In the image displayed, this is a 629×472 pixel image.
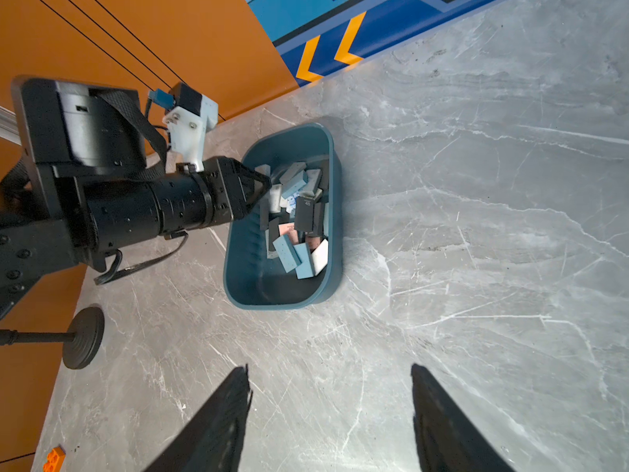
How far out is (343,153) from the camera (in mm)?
420

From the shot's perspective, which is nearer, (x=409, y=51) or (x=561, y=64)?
(x=561, y=64)

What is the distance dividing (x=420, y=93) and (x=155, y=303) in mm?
579

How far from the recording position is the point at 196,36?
0.46m

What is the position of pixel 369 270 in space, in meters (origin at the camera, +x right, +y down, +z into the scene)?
(0.074, 0.042, 0.346)

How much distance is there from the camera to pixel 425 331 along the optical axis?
0.29 m

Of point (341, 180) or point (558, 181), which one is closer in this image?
point (558, 181)

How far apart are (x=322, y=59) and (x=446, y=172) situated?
321 mm

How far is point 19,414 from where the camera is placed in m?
0.57

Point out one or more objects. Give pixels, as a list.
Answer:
- box (271,300)

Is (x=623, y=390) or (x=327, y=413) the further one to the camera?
(x=327, y=413)

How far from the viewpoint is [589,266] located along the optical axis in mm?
243

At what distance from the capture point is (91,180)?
207mm

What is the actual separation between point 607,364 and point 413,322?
166mm

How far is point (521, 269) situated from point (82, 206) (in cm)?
39.8

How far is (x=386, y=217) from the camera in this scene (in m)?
0.36

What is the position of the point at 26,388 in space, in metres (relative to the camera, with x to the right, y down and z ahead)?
(-0.585, 0.291, 0.581)

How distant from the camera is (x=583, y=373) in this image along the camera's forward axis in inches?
8.93
